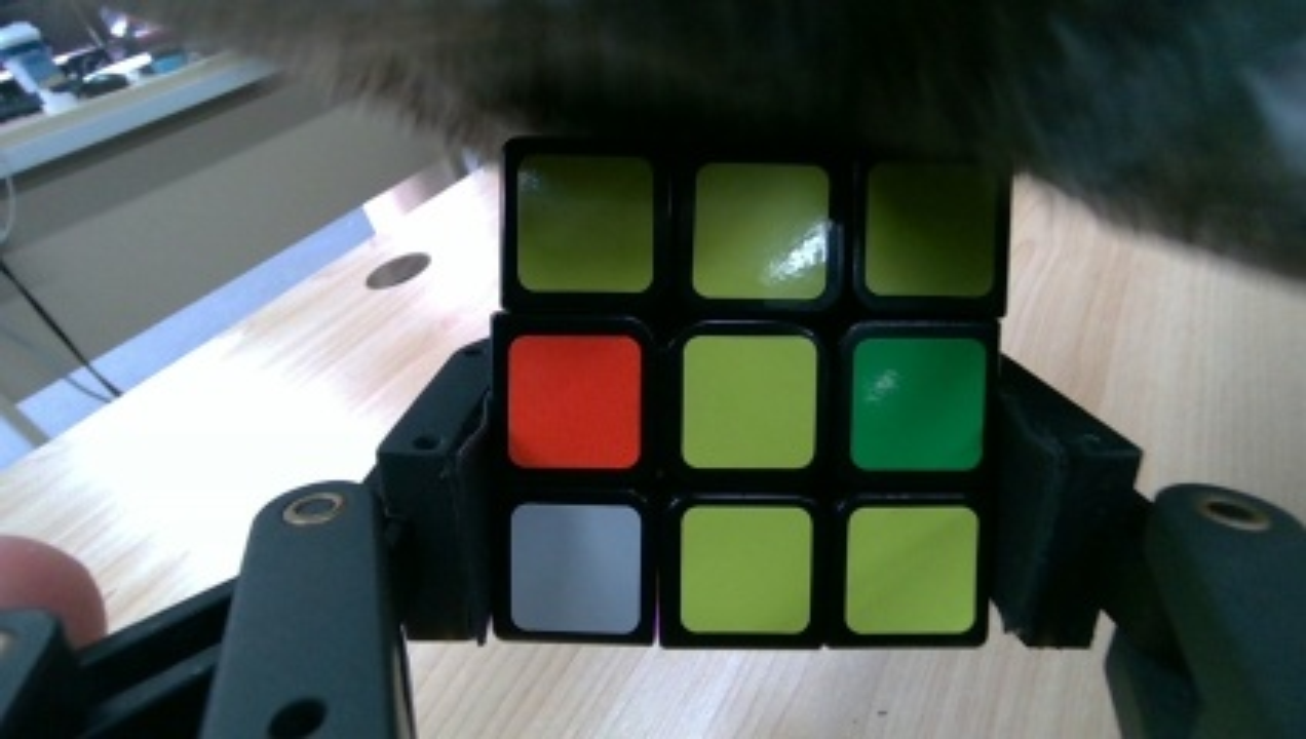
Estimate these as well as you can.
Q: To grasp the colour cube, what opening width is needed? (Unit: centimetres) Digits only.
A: 5.9
